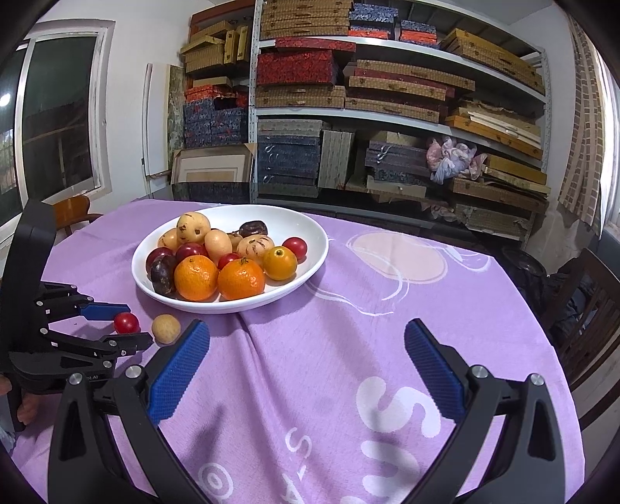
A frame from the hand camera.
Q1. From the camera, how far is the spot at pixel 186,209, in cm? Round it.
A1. About 50 cm

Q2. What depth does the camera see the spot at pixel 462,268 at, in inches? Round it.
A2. About 13 in

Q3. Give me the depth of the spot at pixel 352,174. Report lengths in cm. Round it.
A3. About 140 cm

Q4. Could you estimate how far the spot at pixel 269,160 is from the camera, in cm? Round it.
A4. About 140 cm

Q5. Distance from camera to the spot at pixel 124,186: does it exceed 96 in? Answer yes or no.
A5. No

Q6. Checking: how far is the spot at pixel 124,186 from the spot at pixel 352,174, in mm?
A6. About 1467 mm

